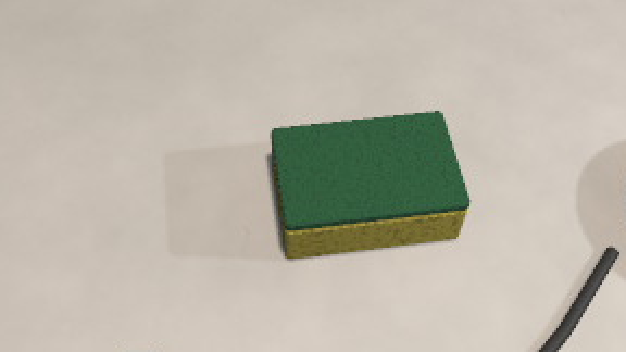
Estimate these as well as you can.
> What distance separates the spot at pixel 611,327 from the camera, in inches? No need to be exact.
about 16 in
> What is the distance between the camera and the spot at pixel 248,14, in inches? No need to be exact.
about 20 in
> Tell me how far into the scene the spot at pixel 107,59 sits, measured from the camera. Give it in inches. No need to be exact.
about 19 in
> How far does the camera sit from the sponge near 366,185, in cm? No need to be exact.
about 40 cm
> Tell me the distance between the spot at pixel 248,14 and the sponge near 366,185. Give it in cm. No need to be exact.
about 17 cm
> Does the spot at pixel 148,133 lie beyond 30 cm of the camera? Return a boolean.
true
